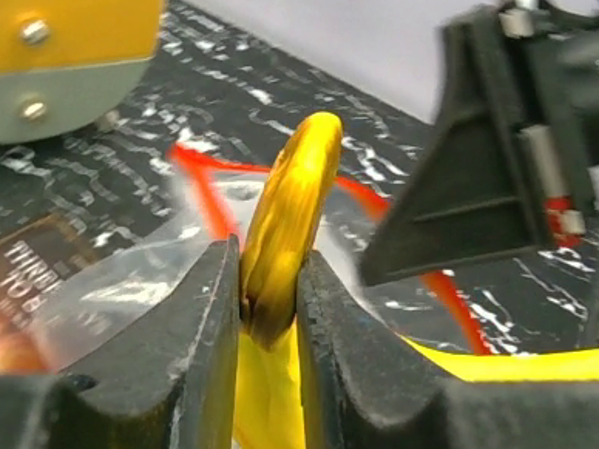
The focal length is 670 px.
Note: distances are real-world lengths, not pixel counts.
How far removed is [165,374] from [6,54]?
19.61 inches

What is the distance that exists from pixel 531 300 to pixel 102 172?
419mm

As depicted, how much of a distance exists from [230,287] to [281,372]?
4.3 cm

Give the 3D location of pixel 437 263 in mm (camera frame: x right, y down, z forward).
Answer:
(59, 16, 291)

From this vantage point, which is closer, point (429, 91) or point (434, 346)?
point (434, 346)

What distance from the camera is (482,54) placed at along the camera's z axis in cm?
25.6

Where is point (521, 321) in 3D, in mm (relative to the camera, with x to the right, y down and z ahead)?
(201, 88, 619)

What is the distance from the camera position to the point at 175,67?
2.461 ft

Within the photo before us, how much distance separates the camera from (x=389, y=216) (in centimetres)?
29.3

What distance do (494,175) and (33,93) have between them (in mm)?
413

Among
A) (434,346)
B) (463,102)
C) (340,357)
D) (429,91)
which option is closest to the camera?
(340,357)

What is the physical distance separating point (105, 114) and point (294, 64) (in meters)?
0.281

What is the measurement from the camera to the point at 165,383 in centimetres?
7.6

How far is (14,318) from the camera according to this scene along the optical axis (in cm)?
46.7

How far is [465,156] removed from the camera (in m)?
0.277

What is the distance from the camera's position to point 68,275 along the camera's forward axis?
0.506 meters

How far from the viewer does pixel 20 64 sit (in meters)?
0.518

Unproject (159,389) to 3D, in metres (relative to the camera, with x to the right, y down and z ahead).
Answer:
(-0.015, 0.018, 0.074)

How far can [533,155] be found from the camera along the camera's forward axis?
258mm

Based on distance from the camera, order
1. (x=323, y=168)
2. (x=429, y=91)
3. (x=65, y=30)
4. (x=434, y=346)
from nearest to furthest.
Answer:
1. (x=323, y=168)
2. (x=65, y=30)
3. (x=434, y=346)
4. (x=429, y=91)

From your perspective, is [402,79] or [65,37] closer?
[65,37]

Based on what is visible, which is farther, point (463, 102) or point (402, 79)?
point (402, 79)
